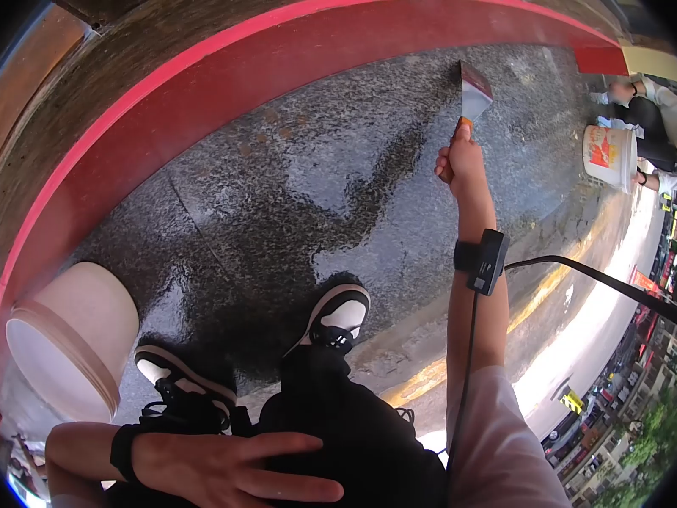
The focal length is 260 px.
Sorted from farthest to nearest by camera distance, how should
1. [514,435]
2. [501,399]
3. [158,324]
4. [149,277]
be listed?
1. [158,324]
2. [149,277]
3. [501,399]
4. [514,435]

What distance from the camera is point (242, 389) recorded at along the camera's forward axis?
529mm

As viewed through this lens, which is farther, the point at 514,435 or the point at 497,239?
the point at 497,239

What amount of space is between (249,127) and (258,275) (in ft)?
0.801

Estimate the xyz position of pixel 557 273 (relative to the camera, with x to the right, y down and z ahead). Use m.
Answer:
(1.102, 0.095, 0.951)

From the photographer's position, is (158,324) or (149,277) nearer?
(149,277)

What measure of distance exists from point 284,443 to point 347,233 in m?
0.367

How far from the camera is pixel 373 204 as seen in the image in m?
0.439

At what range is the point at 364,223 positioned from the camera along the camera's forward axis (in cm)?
45.2

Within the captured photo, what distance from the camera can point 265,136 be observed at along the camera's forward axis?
1.149 feet

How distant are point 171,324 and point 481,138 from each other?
2.398 ft

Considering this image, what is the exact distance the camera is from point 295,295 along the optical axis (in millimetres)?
468

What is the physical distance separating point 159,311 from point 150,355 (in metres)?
0.103

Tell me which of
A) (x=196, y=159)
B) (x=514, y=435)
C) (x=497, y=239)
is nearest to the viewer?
(x=514, y=435)

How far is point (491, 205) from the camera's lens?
0.967ft

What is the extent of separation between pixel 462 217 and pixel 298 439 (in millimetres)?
313

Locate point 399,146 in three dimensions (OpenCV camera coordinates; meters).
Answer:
(0.105, -0.185, 0.411)

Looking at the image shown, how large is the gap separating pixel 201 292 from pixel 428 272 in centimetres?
45.4

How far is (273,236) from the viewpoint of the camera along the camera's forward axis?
0.416m

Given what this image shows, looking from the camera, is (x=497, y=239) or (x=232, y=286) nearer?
(x=497, y=239)

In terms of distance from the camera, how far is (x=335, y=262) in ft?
1.528

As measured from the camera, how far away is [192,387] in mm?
414

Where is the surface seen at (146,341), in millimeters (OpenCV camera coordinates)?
(-406, 185, 417)
